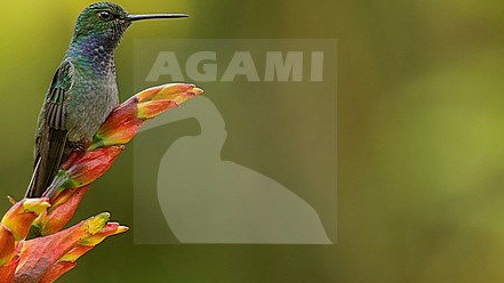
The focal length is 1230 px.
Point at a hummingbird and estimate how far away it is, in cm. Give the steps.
Pixel: (80, 88)
Edge pixels: (32, 195), (119, 6)
Span in pixels = √((119 - 32)² + (195 - 6)²) = 208 px
Physical span ≈ 11.1 cm
Distance = focal length · physical span / span in pixels = 1230 · 11.1 / 208 = 65.6 cm
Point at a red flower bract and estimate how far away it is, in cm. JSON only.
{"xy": [46, 220], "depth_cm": 53.4}
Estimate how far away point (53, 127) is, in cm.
64.3
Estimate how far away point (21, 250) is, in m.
0.52
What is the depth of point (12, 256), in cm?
50.9
